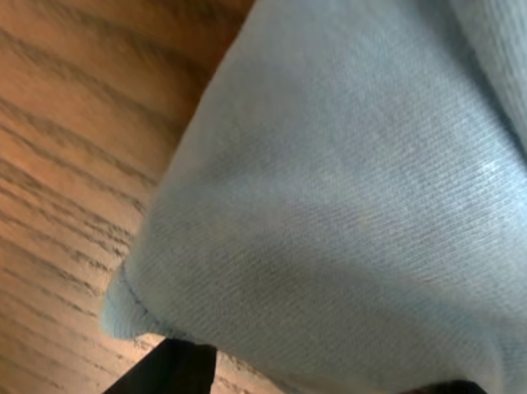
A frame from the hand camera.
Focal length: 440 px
The sideways and vertical offset from the gripper's axis to the blue fabric located at (x=433, y=217) is 2.3 centimeters to the right and 3.6 centimeters up.
The photo places the blue fabric located at (x=433, y=217) at a depth of 7.2 centimeters.
